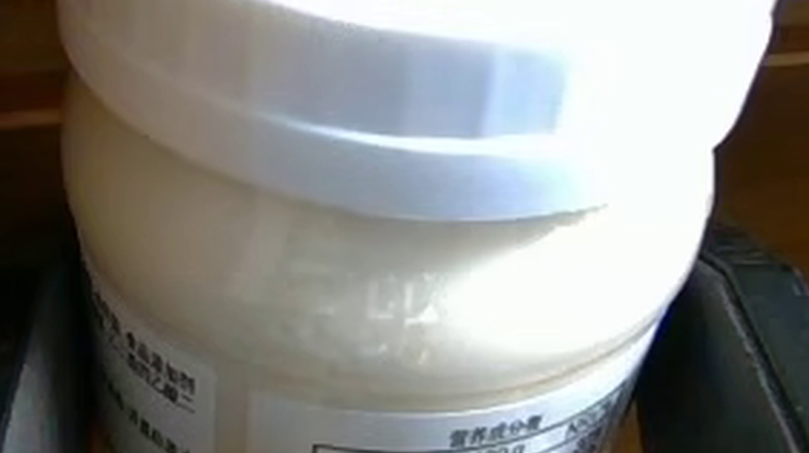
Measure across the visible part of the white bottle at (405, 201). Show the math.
Actual size ≈ 4.5 cm
Edges: (67, 185), (706, 216)
Size in pixels = √((706 − 67)² + (216 − 185)²) = 640 px
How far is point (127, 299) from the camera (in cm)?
7.9
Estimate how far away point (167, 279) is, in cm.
7.4
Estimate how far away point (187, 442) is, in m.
0.083
